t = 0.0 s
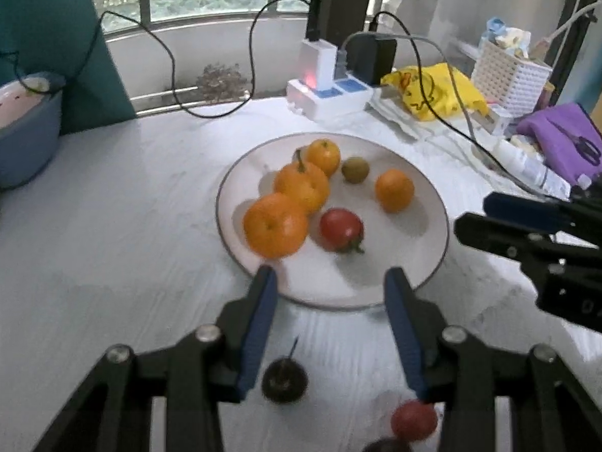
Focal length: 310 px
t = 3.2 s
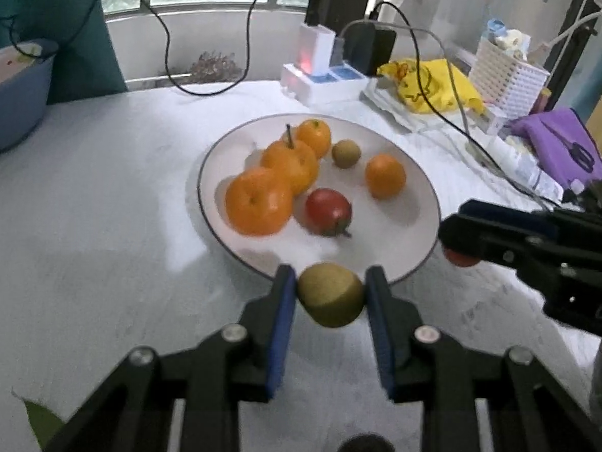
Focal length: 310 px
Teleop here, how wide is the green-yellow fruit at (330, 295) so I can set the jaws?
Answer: 0.9 inches
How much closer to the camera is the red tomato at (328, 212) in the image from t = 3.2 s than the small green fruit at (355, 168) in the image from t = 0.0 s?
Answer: 2.8 inches
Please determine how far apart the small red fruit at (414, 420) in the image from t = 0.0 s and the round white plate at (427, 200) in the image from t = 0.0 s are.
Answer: 6.9 inches
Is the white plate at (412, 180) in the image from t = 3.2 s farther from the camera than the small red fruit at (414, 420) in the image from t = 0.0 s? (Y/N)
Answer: Y
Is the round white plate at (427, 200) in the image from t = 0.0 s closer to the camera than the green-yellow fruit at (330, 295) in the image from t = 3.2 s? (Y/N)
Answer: N
